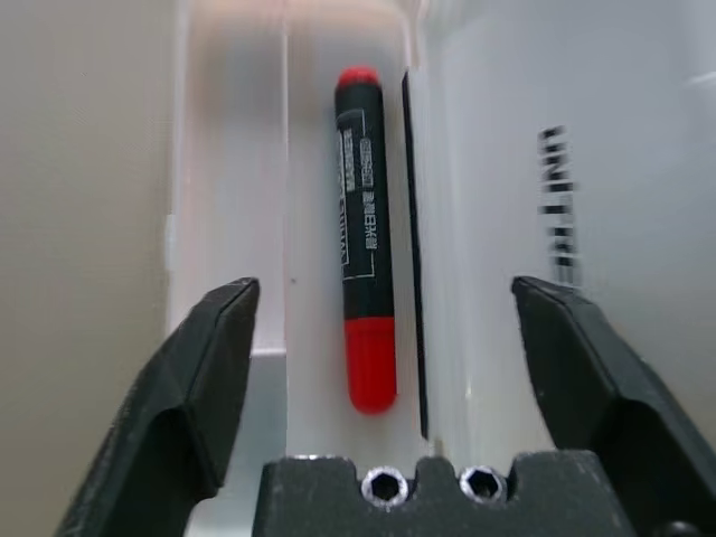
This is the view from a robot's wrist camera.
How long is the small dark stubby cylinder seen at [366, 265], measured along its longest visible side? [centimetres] Approx. 12.5 cm.
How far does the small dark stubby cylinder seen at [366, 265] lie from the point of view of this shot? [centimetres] Approx. 14.7 cm.
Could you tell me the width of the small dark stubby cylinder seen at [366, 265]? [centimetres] Approx. 1.7 cm.
